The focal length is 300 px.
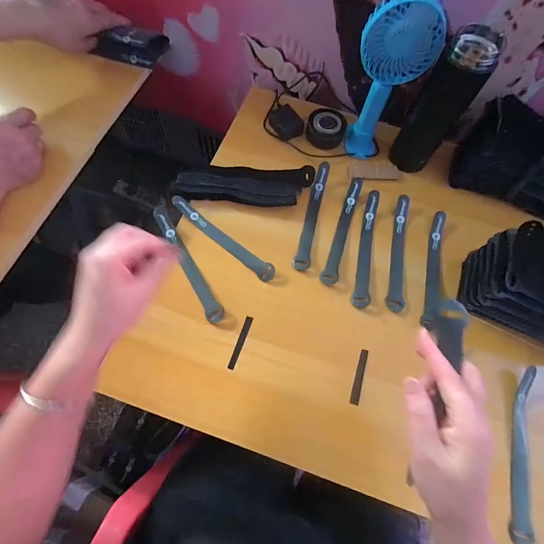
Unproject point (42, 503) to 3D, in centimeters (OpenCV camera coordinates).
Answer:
(-20.2, 20.3, 26.2)

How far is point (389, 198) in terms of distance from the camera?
0.511 meters

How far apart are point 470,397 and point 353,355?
0.178 meters

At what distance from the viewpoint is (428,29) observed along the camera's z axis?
404mm

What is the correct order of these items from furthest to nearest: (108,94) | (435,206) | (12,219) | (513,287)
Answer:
(108,94) → (435,206) → (12,219) → (513,287)

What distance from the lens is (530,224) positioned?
1.217 ft

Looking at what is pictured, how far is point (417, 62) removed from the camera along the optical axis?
0.443 m

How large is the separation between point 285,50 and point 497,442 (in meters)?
0.726

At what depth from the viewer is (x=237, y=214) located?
0.493m

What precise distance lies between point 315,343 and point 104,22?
71.4 cm

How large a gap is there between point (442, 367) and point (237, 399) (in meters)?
0.241

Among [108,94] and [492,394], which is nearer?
[492,394]

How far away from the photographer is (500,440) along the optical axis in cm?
38.6

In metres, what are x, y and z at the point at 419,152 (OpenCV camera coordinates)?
(0.259, -0.211, 0.524)

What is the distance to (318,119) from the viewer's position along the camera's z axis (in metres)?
0.555

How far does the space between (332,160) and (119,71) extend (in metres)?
0.444

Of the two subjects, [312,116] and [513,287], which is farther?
[312,116]

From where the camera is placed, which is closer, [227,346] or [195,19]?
[227,346]

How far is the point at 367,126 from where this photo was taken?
523mm

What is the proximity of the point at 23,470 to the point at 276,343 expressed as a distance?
27.5 cm

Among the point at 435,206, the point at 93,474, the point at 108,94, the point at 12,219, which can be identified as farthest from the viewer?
the point at 93,474

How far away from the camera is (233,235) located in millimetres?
473

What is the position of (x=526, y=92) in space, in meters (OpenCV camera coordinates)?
(0.439, -0.310, 0.514)
